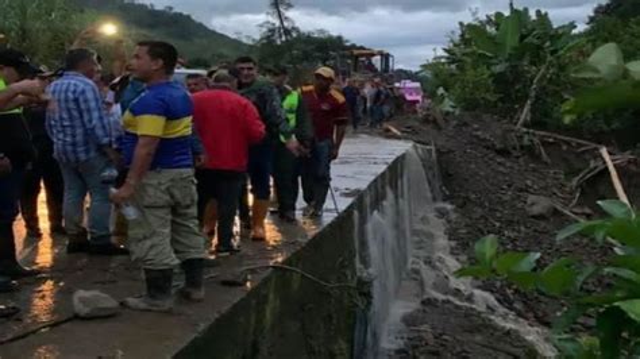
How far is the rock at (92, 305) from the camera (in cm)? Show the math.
Edge pixels: (71, 303), (119, 303)
Physical size ~ 26.4 cm
Size in the image = 119 - 71 = 48 px
Focal length ~ 980 px
Depth = focal length * physical size / size in the image = 980 * 26.4 / 48 = 539.0 cm
